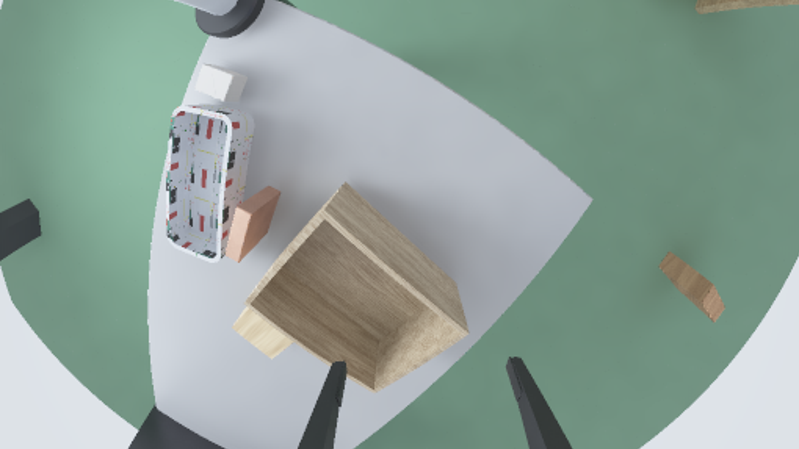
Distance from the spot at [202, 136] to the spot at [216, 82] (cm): 8 cm
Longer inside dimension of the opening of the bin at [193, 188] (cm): 17 cm
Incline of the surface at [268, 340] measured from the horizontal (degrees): 0°
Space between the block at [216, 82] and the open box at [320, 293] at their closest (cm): 16 cm
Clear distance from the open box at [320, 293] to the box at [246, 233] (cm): 3 cm
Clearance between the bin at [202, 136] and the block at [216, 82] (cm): 1 cm
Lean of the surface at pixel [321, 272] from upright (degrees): 90°
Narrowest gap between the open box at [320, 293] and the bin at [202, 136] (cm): 6 cm
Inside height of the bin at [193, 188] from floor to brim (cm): 4 cm
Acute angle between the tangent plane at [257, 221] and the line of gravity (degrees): 0°
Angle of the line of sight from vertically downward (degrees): 22°
